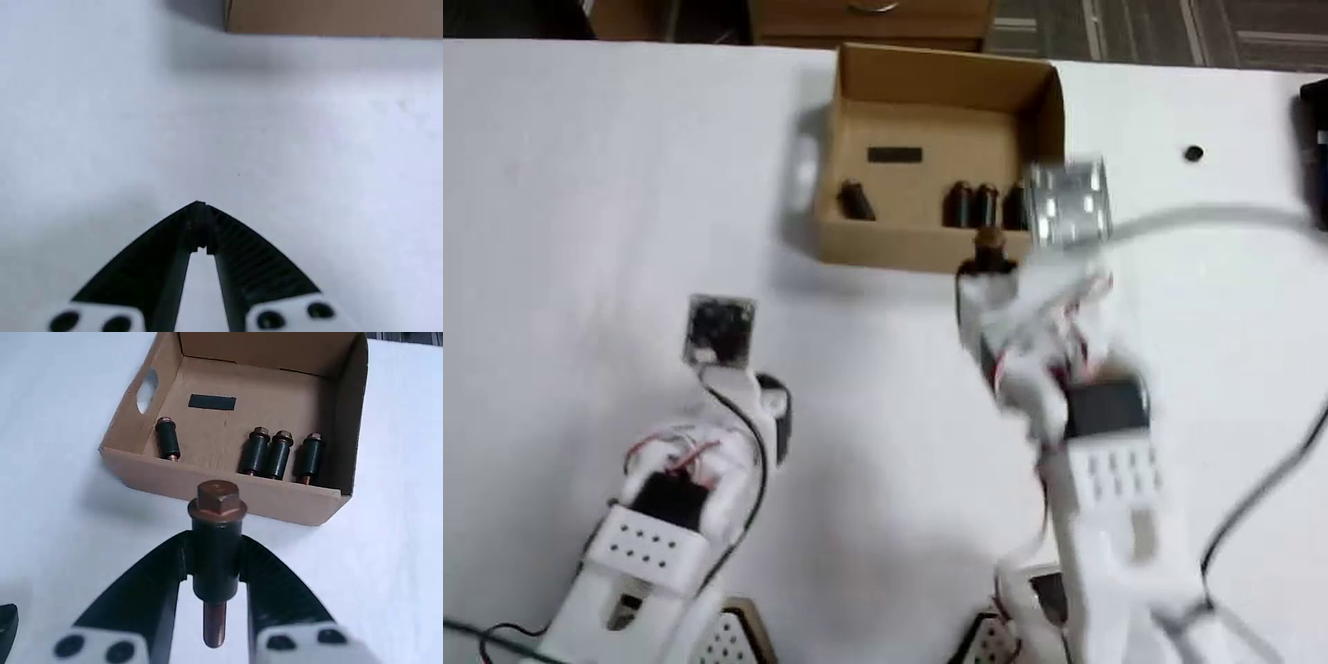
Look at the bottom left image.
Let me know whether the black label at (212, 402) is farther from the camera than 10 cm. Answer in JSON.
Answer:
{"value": true}
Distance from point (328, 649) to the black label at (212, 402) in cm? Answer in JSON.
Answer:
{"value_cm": 29.3}
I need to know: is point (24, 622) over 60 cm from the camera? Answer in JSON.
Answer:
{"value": false}
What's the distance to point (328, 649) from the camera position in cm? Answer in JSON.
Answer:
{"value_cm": 7.3}
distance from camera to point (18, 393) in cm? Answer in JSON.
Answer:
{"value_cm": 35.6}
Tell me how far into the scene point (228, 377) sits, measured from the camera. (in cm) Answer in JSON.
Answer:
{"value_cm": 34.4}
